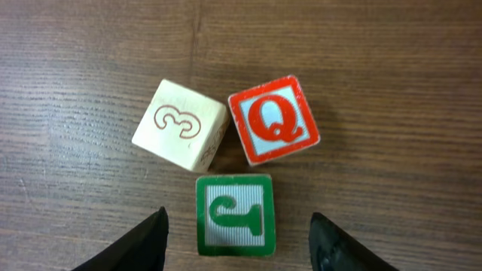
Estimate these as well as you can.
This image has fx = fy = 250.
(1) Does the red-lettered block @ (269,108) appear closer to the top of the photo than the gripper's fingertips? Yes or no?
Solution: yes
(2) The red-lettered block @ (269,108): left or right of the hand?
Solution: right
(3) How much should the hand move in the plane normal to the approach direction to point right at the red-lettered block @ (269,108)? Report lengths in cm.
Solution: right by 1.3 centimeters and up by 4.0 centimeters
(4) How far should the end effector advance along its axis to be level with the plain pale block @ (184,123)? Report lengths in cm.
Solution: 2.1 centimeters
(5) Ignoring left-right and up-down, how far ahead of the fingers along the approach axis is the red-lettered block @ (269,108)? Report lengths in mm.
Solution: 22 millimeters
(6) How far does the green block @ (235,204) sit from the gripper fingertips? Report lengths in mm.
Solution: 8 millimeters
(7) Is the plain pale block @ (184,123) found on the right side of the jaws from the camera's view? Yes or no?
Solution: no
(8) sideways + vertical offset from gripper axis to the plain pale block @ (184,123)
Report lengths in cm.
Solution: left by 2.2 centimeters and up by 3.4 centimeters
